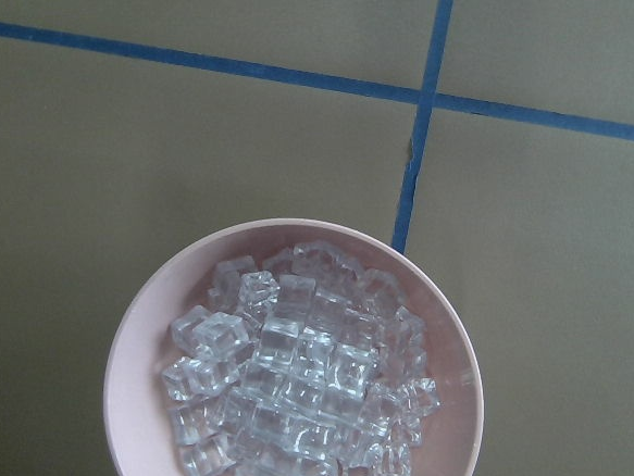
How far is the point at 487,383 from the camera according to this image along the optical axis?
35.6cm

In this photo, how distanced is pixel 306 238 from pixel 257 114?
114mm

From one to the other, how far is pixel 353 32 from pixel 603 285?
0.815 feet

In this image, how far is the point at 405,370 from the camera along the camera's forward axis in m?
0.316

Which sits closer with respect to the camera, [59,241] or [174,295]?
[174,295]

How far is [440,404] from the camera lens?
1.008ft

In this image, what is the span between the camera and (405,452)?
1.018 feet

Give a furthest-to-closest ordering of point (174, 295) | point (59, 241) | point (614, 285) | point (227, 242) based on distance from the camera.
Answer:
point (59, 241) > point (614, 285) > point (174, 295) > point (227, 242)

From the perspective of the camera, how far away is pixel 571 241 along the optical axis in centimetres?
34.8

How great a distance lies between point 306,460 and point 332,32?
0.286m

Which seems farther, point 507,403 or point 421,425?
point 507,403

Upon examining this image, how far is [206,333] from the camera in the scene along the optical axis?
0.305 meters

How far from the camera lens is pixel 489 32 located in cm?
34.7

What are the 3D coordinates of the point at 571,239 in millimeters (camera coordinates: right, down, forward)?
(177, 1, 347)

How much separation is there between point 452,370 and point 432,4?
0.246 meters

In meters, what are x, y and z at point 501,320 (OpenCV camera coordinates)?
(0.131, 0.058, 0.353)

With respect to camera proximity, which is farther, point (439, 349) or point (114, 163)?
point (114, 163)

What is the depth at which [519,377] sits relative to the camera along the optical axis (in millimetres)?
353

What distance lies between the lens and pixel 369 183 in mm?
357

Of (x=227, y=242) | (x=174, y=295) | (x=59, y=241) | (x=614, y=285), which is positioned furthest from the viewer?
(x=59, y=241)

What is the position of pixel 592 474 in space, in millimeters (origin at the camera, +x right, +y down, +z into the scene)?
(195, 168, 352)

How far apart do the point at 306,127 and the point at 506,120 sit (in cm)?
14.0

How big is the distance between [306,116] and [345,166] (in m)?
0.045
